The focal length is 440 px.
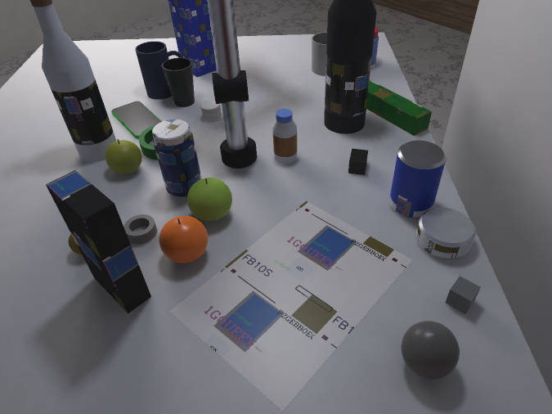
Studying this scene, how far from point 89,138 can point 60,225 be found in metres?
0.185

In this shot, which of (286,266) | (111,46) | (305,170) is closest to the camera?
(286,266)

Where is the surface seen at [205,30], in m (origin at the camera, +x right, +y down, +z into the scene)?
(-0.170, -0.427, 1.082)

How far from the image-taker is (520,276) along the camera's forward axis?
107.2 cm

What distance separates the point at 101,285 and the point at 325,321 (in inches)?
12.83

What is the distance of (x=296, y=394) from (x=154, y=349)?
192 millimetres

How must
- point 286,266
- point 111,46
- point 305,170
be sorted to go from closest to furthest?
point 286,266
point 305,170
point 111,46

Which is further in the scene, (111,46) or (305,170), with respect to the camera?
(111,46)

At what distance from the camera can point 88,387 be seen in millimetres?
543

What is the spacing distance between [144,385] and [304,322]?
21.3 centimetres

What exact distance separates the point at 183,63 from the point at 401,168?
1.912 ft

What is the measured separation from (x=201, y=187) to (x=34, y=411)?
1.190 feet

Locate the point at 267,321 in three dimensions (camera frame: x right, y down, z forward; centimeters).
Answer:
(-1.2, 15.5, 59.7)

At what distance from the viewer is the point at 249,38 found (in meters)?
1.311

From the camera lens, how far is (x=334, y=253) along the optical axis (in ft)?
2.234

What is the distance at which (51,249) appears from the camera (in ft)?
2.345

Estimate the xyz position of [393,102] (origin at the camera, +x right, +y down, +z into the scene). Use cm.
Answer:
(25.0, -22.1, 92.6)

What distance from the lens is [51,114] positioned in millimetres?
1028

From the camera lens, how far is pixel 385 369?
0.539m

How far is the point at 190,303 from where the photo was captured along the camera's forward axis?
62.6 centimetres

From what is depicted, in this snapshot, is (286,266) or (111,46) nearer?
(286,266)

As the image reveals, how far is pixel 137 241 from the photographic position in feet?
2.335
